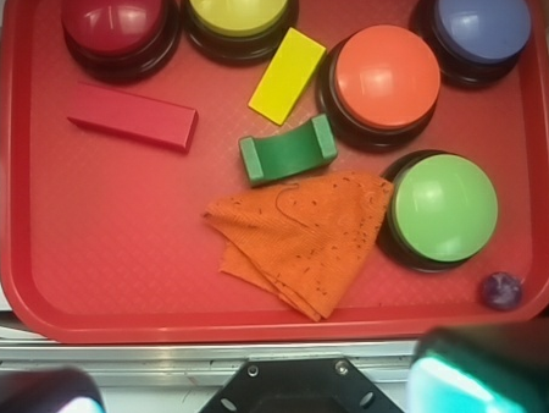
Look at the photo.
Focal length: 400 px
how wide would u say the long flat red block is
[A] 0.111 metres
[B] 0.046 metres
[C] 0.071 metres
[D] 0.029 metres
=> D
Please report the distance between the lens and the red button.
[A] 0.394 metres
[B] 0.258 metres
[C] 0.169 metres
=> B
